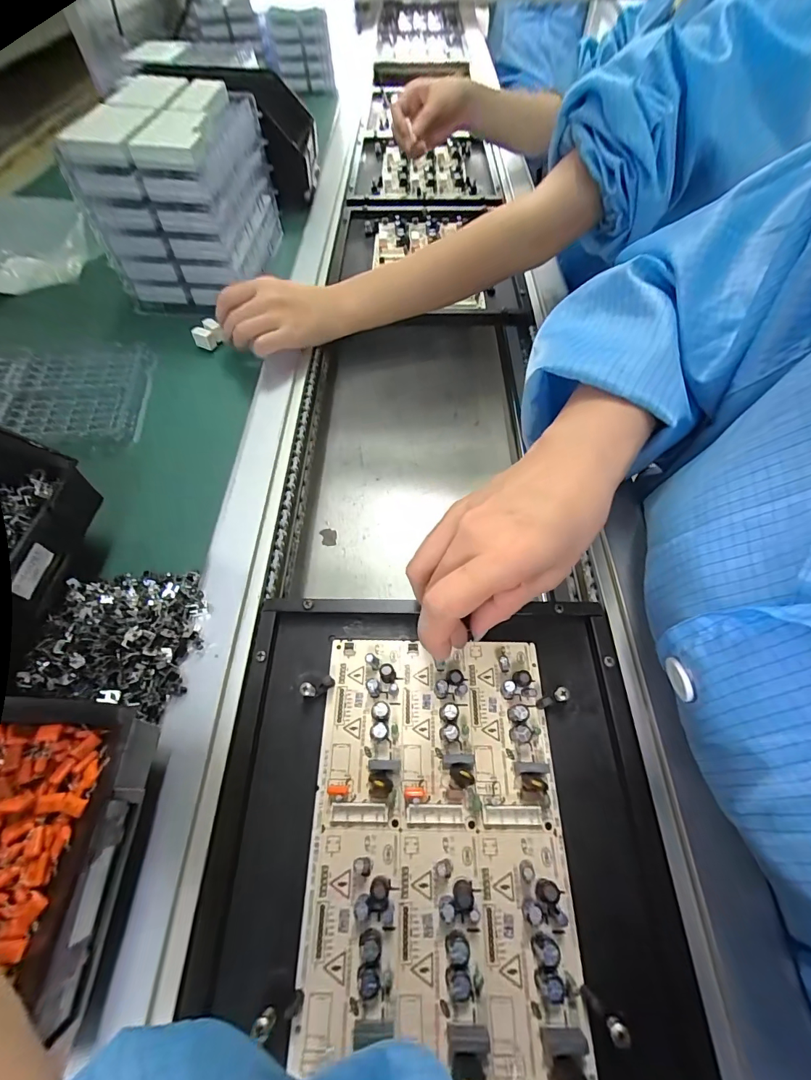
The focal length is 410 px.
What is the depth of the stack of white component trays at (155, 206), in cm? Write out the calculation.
Opposite edges: (169, 76), (169, 308)
Actual span ≈ 25.0 cm
Apparent span = 308 − 76 = 232 px
Distance = focal length × actual span ÷ apparent span = 410 × 25.0 ÷ 232 = 44.2 cm
